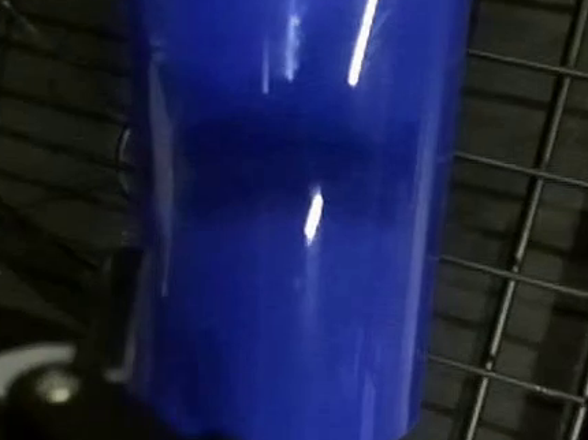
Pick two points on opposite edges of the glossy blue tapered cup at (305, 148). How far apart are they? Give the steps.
Physical size ≈ 7.2 cm
Endpoints: (136, 124), (450, 169)
Size in the image = √((450 − 136)² + (169 − 124)²) = 317 px
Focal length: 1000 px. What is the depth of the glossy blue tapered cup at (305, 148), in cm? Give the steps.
Depth = focal length × physical size / size in the image = 1000 × 7.2 / 317 = 22.7 cm
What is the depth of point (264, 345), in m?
0.218
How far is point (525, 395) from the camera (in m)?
0.278
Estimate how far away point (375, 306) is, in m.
0.221
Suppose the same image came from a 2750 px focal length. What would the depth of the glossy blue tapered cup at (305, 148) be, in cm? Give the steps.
Depth = focal length × physical size / size in the image = 2750 × 7.2 / 317 = 62.5 cm
